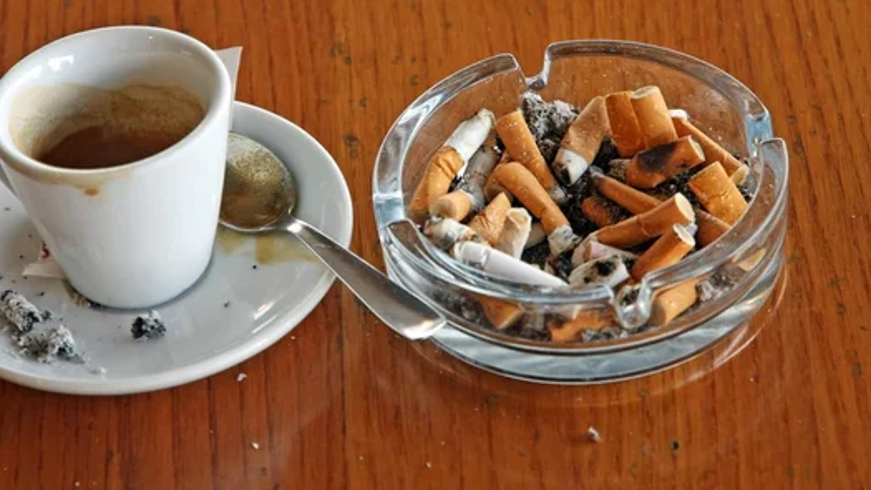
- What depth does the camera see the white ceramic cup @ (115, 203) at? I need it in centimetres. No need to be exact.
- 50 cm
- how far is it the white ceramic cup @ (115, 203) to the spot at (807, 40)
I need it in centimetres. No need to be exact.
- 24 cm
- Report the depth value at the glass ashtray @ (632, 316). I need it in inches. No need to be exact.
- 20 in
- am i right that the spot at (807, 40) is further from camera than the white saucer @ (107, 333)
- Yes
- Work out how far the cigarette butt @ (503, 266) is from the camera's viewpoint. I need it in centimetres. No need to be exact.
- 51 cm
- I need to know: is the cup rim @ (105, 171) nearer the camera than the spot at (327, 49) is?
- Yes
